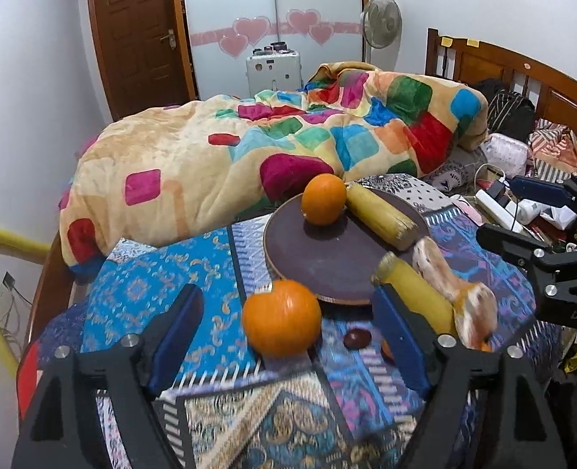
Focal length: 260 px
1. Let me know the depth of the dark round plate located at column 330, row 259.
approximately 287 mm
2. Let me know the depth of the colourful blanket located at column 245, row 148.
approximately 524 mm
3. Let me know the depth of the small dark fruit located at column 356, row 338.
approximately 209 mm
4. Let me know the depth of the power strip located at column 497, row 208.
approximately 545 mm
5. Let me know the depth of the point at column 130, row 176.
approximately 514 mm
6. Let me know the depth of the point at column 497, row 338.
approximately 185 mm
